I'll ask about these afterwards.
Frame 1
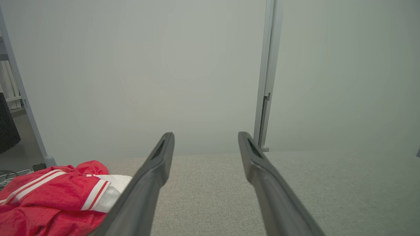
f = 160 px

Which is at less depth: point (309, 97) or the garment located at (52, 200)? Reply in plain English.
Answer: The garment located at (52, 200) is closer to the camera.
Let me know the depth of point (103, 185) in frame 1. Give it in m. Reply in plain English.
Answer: Maybe 0.247 metres.
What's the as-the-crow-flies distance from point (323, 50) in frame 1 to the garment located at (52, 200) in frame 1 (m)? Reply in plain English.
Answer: I'd say 0.933 metres.
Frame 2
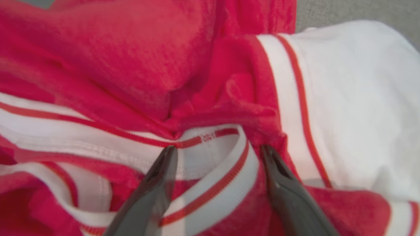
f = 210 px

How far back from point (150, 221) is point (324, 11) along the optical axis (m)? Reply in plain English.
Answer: 0.074 metres more distance.
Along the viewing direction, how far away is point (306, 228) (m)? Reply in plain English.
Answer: Depth: 0.058 metres.
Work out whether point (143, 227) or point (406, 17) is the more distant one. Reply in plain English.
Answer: Point (406, 17) is deeper.
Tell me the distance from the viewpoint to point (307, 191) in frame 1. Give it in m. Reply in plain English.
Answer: Maybe 0.318 metres.
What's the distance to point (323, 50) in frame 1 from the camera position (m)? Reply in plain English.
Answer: 0.667 metres or so.
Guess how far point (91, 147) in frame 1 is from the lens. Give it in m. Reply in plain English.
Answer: I'd estimate 0.721 metres.
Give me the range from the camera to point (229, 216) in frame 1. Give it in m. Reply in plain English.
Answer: 0.265 metres or so.
